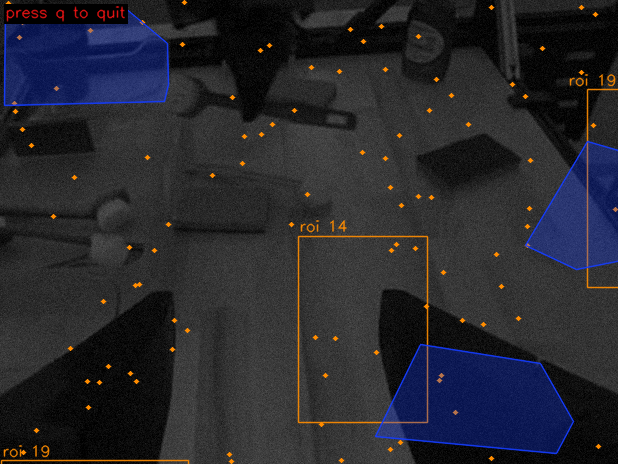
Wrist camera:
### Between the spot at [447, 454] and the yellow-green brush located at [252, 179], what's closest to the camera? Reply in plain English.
Between the spot at [447, 454] and the yellow-green brush located at [252, 179], the one closer to the camera is the spot at [447, 454].

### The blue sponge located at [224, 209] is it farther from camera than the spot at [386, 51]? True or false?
false

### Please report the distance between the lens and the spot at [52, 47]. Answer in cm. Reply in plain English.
Looking through the camera, the spot at [52, 47] is about 75.3 centimetres away.

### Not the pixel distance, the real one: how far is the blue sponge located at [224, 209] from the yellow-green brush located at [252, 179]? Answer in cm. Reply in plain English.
The actual distance between the blue sponge located at [224, 209] and the yellow-green brush located at [252, 179] is close to 6.4 centimetres.

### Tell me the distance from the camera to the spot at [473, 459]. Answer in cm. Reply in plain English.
The spot at [473, 459] is at a depth of 7.7 centimetres.

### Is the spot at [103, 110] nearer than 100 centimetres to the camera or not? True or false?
true

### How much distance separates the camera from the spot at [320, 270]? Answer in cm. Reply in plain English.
The spot at [320, 270] appears at a camera distance of 57.9 centimetres.

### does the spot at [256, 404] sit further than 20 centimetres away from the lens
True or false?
true

